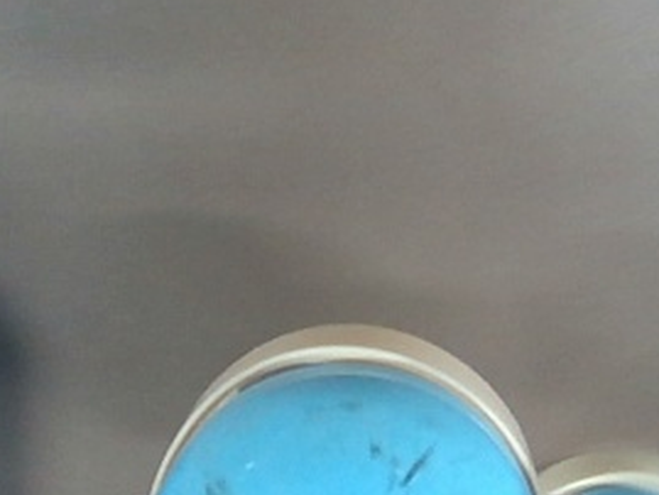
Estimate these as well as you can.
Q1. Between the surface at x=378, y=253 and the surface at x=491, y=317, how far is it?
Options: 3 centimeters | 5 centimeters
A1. 3 centimeters

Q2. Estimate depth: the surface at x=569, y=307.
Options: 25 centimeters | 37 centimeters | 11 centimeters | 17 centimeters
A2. 25 centimeters

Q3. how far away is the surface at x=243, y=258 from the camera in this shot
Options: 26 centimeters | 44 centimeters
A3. 26 centimeters

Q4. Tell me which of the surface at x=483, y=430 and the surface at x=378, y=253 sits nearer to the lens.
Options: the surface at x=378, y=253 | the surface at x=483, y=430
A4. the surface at x=483, y=430

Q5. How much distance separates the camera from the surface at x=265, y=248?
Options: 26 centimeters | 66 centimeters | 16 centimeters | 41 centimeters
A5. 26 centimeters

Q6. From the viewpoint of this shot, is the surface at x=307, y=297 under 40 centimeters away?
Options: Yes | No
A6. Yes

